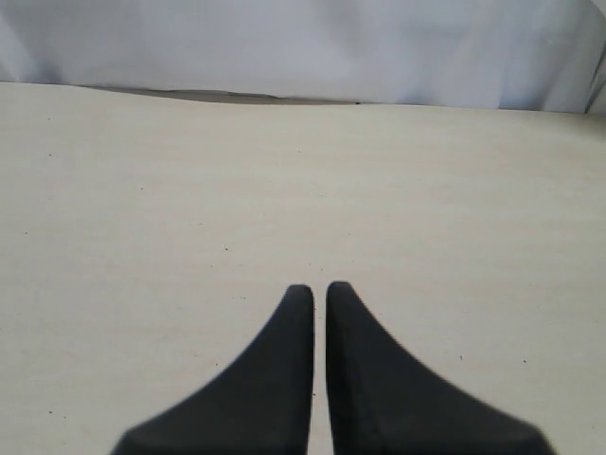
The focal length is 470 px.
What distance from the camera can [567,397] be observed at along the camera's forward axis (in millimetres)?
325

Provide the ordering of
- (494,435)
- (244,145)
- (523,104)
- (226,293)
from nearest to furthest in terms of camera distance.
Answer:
(494,435) < (226,293) < (244,145) < (523,104)

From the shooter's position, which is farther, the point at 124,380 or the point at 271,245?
the point at 271,245

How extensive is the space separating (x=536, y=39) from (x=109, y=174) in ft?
1.972

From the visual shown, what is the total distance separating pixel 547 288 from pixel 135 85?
0.592 meters

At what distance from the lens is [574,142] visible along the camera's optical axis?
67.7 centimetres

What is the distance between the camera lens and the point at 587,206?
535 mm

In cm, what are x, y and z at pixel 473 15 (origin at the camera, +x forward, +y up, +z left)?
(64.6, 26.4, -23.6)

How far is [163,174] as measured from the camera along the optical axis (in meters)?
0.512

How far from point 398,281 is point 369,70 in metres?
0.387

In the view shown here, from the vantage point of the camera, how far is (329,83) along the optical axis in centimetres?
69.6

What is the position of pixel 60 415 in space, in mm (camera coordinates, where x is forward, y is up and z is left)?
(284, -125, 146)

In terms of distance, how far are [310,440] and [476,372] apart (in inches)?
5.17

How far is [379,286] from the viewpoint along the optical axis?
39.8 cm

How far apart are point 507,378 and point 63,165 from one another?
1.542ft

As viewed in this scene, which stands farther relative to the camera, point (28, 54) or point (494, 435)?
point (28, 54)

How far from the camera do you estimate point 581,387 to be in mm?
332

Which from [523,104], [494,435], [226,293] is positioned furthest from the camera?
[523,104]

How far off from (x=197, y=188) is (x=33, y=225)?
0.505ft

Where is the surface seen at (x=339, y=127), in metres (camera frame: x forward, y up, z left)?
(0.656, 0.113, -0.053)

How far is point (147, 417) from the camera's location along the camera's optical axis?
28.9 centimetres

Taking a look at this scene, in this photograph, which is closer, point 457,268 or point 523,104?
point 457,268

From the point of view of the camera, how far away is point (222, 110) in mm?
666
